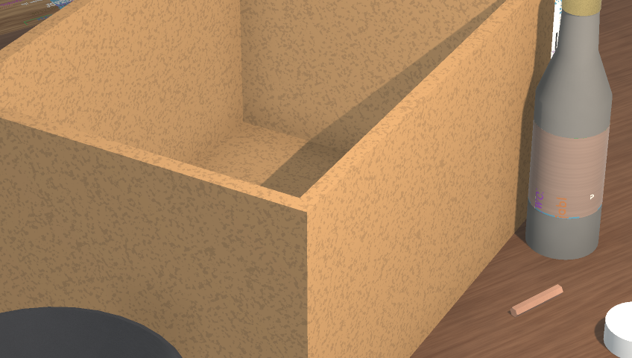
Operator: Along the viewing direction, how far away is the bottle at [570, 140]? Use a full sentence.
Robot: The camera's distance to the bottle at [570, 140] comes out to 4.7 feet.
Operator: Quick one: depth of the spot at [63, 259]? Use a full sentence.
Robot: Judging by eye, the spot at [63, 259] is 4.3 feet from the camera.
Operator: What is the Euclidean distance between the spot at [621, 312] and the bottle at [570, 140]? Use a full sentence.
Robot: The distance from the spot at [621, 312] to the bottle at [570, 140] is 0.5 feet.
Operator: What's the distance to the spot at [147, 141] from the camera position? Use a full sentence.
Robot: Along the camera's viewing axis, the spot at [147, 141] is 5.1 feet out.
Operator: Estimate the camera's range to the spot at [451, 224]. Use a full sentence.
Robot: The spot at [451, 224] has a depth from the camera of 4.6 feet.
